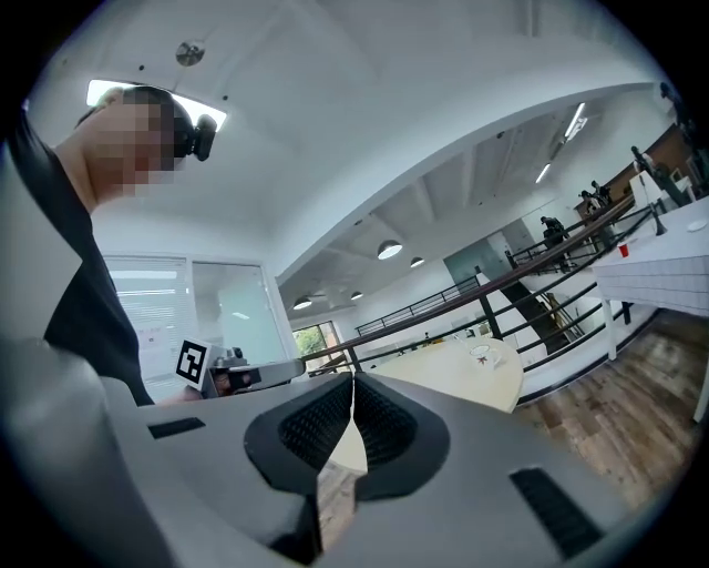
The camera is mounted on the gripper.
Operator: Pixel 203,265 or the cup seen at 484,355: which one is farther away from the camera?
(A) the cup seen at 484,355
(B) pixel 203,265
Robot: B
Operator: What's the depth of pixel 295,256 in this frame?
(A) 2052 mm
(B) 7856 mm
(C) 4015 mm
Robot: A
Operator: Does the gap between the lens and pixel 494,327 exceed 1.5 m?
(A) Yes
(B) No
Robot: B
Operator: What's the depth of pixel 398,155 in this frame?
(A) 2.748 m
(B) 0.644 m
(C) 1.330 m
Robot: C
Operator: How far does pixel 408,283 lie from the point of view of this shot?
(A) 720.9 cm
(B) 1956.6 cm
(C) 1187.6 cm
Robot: A
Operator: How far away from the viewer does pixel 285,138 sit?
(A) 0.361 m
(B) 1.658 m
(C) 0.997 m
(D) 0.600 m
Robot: B
